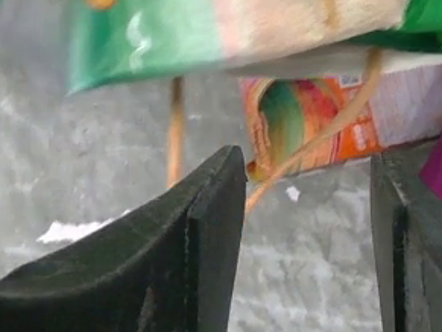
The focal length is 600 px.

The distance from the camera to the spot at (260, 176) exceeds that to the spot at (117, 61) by 17.1 cm.
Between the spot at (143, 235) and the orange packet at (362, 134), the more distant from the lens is the orange packet at (362, 134).
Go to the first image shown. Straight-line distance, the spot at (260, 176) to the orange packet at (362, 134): 6.3 cm.
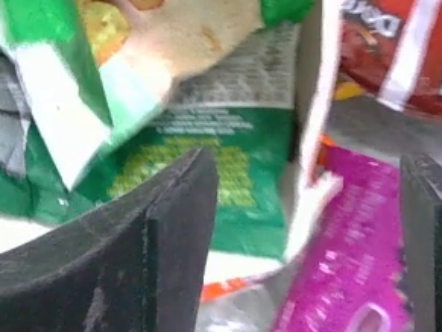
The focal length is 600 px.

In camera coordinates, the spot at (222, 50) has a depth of 25.2 cm.
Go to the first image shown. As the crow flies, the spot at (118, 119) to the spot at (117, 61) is 20.4 cm.
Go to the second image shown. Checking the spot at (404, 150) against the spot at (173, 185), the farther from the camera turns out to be the spot at (404, 150).
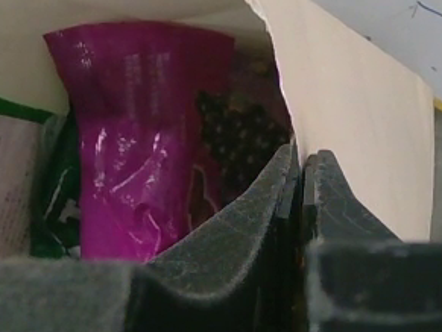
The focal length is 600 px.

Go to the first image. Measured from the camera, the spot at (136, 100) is 37.4 cm away.
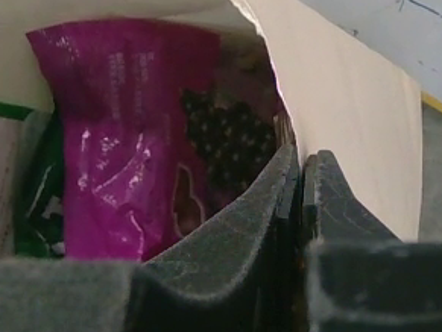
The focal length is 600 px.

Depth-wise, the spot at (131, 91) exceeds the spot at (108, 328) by 27.3 cm.
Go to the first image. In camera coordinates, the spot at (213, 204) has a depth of 11.1 cm.
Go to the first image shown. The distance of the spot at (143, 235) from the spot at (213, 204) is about 2.0 cm.
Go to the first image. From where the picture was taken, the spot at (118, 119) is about 37.6 cm away.
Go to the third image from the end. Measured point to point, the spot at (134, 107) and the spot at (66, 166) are 3.4 cm apart.
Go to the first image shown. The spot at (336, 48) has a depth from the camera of 19.8 cm.
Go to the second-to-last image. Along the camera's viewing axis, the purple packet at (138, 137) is 30.7 cm out.
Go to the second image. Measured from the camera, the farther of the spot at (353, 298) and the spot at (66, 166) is the spot at (353, 298).
